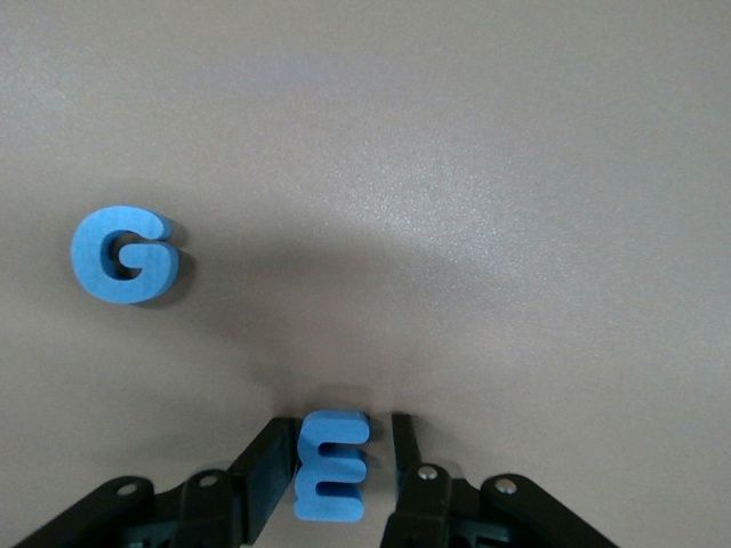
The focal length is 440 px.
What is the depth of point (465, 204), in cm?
15.0
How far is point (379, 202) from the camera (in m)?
0.149
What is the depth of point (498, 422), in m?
0.157
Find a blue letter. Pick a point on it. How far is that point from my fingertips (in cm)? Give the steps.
Where the fingertips would meet: at (338, 436), depth: about 16.4 cm
Blue letter: at (95, 236), depth: about 13.8 cm
Forward = object depth - fingertip depth = 13.8 - 16.4 = -2.6 cm
Right of the fingertips: about -7.5 cm
Down from the fingertips: about -7.2 cm
Distance = sqrt(forward^2 + right^2 + down^2) = sqrt((-2.6)^2 + (-7.5)^2 + (-7.2)^2) = 10.7 cm
